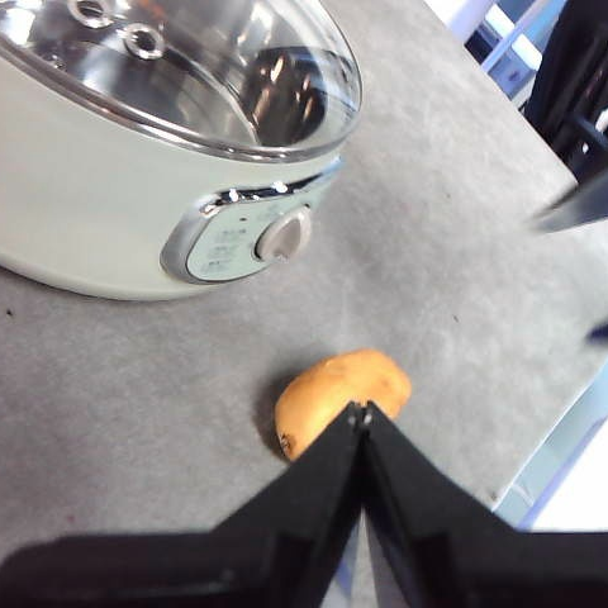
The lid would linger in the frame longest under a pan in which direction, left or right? Left
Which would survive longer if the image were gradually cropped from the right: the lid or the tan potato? The lid
